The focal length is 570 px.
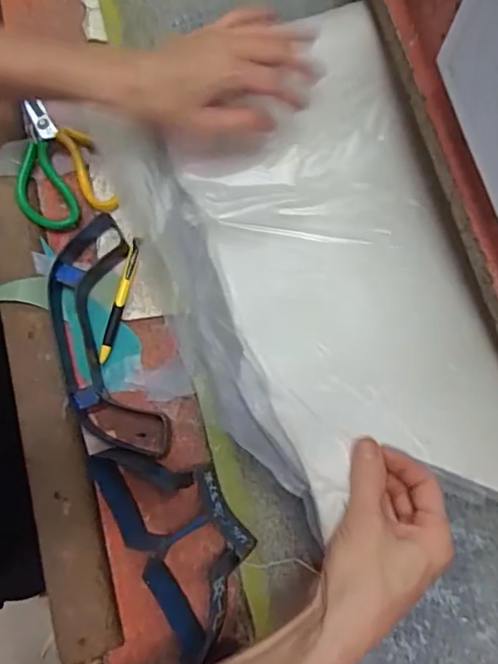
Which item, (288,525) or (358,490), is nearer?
(358,490)

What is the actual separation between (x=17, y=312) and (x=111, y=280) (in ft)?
0.309

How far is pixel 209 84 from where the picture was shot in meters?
0.434

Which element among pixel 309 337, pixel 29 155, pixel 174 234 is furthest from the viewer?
pixel 29 155

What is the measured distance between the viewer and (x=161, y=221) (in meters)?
0.545

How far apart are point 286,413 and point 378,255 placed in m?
0.187

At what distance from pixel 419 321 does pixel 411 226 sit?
104mm

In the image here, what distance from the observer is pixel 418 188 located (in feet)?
1.770

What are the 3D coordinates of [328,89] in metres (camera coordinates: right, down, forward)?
(0.075, -0.228, 0.537)

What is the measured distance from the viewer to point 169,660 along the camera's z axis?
1.643ft

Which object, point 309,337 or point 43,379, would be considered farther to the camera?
point 43,379

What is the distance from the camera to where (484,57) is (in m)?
0.360

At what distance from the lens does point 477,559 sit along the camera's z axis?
1.603 feet

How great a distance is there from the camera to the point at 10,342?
0.536 m

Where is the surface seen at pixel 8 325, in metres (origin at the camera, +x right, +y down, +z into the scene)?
(-0.228, -0.007, 0.541)

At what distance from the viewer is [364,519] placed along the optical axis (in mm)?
361

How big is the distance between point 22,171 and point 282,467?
404 millimetres

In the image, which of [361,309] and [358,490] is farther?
[361,309]

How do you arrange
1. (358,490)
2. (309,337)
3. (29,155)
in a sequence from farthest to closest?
(29,155) > (309,337) > (358,490)

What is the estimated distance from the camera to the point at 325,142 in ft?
1.787

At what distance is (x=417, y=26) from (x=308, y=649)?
1.523 ft

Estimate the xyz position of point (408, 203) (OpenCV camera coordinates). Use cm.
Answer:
(15.0, -12.1, 53.9)

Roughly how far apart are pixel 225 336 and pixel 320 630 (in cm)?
23.0
